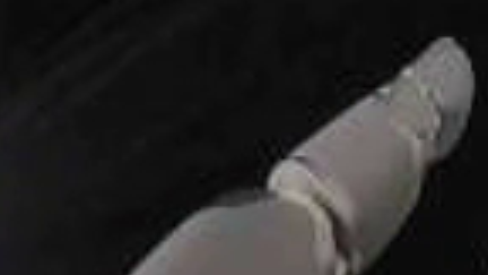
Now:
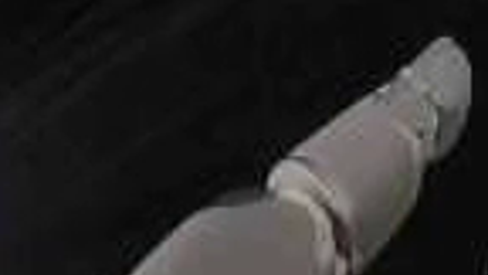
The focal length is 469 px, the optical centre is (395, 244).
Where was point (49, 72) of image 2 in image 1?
[56, 72]
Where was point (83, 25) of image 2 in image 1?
[89, 24]
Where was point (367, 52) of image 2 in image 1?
[375, 47]
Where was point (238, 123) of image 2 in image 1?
[246, 120]
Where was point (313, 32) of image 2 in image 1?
[321, 27]
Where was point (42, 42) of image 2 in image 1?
[49, 41]
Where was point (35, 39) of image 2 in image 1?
[42, 38]
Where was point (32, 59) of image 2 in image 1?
[39, 59]
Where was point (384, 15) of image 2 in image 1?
[392, 10]
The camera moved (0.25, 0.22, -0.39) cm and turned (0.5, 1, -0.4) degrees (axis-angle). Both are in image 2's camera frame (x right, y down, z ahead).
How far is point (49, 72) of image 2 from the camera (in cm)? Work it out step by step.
In image 1: (56, 72)
Lens distortion: too large to triangulate
Estimated depth ≈ 123.1 cm
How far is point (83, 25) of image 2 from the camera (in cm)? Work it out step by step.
In image 1: (89, 24)
Lens distortion: too large to triangulate
Estimated depth ≈ 126.3 cm
